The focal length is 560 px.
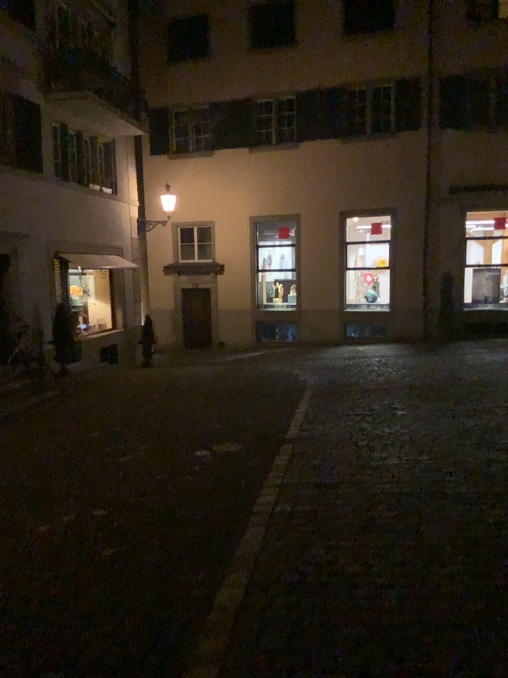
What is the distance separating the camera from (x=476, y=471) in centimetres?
473

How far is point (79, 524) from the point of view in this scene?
152 inches

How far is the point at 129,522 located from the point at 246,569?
1074 millimetres

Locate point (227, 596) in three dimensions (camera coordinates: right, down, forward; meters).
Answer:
(-0.13, 1.38, 2.95)

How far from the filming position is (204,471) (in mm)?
4980

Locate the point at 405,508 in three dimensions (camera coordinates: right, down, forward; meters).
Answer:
(1.09, 1.27, 4.02)

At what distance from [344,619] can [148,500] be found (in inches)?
80.5

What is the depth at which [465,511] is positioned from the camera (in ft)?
12.9

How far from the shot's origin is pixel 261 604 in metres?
2.86

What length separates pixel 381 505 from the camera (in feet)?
13.4

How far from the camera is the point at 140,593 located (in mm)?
2994

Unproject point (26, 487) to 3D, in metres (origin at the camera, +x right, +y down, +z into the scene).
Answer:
(-1.81, 1.25, 4.50)

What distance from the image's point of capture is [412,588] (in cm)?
294

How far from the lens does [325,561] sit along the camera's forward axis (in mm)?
3285
